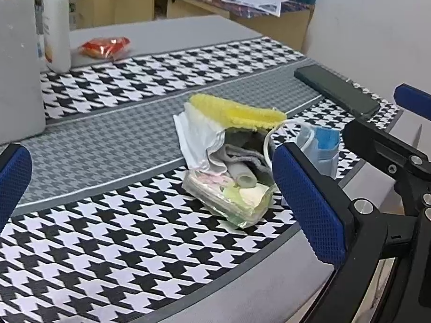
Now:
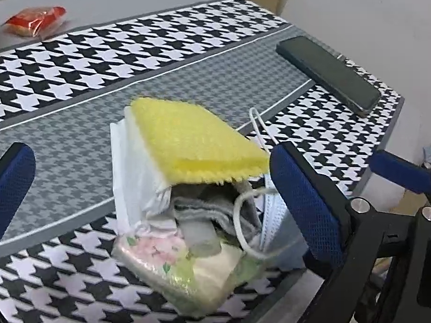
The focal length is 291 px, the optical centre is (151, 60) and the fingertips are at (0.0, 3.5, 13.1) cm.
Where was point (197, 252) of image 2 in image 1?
[241, 184]
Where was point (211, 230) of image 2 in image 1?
[250, 170]
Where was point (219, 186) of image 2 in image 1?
[256, 138]
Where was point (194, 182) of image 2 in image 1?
[241, 127]
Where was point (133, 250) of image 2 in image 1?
[198, 178]
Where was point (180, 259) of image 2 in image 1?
[230, 186]
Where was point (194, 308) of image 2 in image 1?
[240, 220]
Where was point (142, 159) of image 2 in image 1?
[203, 124]
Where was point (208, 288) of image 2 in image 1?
[250, 206]
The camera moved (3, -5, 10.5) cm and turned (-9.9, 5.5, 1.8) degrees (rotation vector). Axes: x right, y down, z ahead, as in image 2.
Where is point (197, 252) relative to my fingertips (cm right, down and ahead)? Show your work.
Same point in image 1: (241, 184)
Lens distortion: too large to triangulate
Depth by eye ≈ 14.2 cm
Right of the camera ≈ 2.7 cm
Down from the camera ≈ 11.3 cm
Offset = (right, down, depth) - fingertips = (2.7, 11.3, 14.2) - (0.0, 3.5, 13.1) = (2.7, 7.8, 1.1) cm
Between the fingers? no
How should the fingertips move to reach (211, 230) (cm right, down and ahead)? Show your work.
Same point in image 1: (250, 170)
Lens distortion: too large to triangulate
Depth by eye ≈ 15.2 cm
Right of the camera ≈ 3.6 cm
Down from the camera ≈ 10.3 cm
Offset = (right, down, depth) - fingertips = (3.6, 10.3, 15.2) - (0.0, 3.5, 13.1) = (3.6, 6.8, 2.1) cm
Between the fingers? no
